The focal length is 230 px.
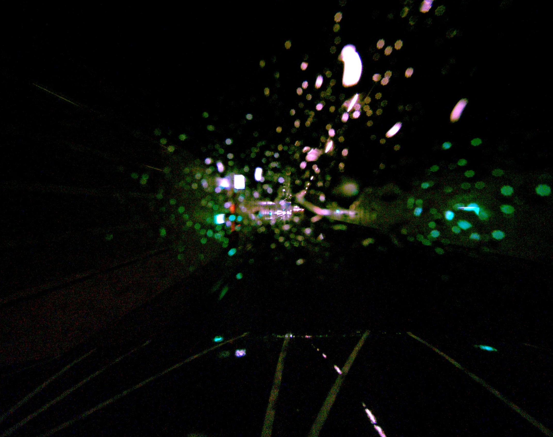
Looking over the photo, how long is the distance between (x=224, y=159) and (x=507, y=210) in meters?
9.28

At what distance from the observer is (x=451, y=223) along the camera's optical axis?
28.8 ft

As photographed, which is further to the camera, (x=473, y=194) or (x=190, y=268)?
(x=473, y=194)

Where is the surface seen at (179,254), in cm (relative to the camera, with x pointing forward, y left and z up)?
(535, 216, -79)

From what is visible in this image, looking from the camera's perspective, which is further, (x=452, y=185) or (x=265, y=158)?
(x=265, y=158)

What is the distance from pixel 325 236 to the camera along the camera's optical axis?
13810 millimetres

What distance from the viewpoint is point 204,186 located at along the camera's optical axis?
6.95 metres

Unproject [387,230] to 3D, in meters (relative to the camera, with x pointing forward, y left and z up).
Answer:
(15.12, -7.33, -0.81)

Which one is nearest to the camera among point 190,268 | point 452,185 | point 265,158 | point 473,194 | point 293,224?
point 190,268

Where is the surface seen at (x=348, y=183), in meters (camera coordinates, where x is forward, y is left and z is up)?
(26.07, -8.14, 4.03)

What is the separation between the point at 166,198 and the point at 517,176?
351 inches

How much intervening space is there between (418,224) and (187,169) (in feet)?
35.4

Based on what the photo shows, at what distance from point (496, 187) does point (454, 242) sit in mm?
2745

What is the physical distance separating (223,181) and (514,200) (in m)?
9.10

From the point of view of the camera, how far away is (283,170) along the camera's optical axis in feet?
62.6

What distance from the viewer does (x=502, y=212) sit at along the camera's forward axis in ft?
21.5

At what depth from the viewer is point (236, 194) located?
1117 centimetres

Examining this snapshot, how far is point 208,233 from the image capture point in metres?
7.21

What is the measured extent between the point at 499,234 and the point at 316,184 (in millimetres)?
24855

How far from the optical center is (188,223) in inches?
229

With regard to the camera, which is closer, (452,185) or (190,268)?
(190,268)

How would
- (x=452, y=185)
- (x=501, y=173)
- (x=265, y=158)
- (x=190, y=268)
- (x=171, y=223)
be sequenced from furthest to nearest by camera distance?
(x=265, y=158)
(x=452, y=185)
(x=501, y=173)
(x=190, y=268)
(x=171, y=223)

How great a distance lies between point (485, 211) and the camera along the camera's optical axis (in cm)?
712
